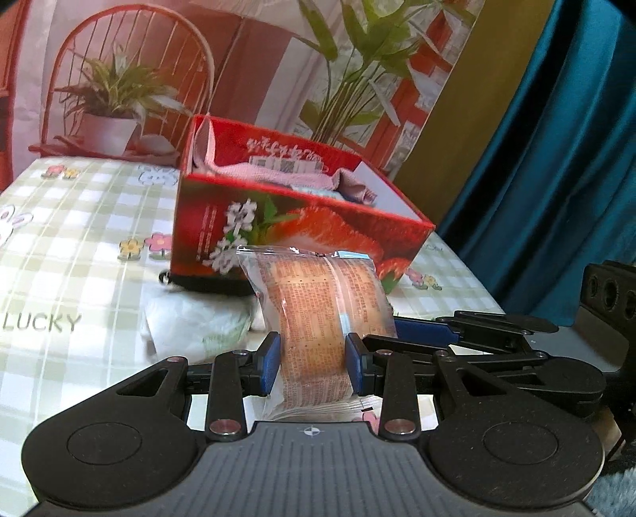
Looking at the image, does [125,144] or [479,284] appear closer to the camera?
[125,144]

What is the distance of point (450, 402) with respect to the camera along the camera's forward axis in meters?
0.068

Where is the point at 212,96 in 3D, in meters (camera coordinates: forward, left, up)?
(0.505, 0.202, 0.350)

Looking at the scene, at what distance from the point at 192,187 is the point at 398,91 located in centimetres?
58.8

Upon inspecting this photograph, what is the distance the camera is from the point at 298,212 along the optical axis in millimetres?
281

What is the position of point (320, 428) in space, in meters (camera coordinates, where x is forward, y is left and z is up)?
(0.060, -0.002, -0.036)

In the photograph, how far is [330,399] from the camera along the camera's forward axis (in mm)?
148

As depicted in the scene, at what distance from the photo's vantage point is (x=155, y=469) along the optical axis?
1.63 inches

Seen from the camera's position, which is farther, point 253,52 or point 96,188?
point 253,52

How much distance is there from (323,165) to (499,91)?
64.6cm

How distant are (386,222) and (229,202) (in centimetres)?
17.3

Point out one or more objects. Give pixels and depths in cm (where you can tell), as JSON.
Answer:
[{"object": "red strawberry-printed box", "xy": [302, 226], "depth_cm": 29.4}, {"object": "worktop", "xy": [79, 246], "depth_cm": 26.9}, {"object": "white packet", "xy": [194, 322]}, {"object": "wrapped bread bun", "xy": [318, 318], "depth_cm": 16.0}]

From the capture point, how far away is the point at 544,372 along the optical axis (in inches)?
4.40

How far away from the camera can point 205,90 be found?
1.605 feet

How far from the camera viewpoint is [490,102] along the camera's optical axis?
648 millimetres

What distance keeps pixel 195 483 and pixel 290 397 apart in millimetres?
106

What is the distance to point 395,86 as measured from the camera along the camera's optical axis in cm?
58.1

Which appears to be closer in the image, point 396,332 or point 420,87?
point 396,332
